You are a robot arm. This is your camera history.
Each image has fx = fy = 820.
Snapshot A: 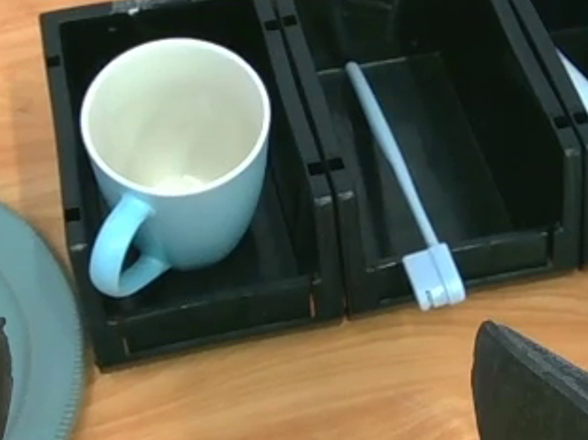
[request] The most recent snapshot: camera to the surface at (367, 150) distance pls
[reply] Around 476 mm
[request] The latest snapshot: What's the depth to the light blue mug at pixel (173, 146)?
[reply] Around 424 mm
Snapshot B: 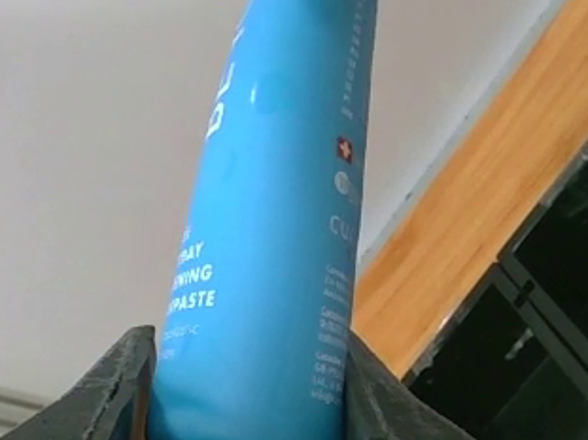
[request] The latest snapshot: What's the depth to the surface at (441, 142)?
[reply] Around 694 mm
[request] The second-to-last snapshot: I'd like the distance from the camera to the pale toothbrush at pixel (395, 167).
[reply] Around 431 mm
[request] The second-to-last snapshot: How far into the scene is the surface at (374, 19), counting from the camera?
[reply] Around 475 mm
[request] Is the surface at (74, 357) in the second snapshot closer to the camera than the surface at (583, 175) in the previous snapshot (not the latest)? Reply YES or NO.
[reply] NO
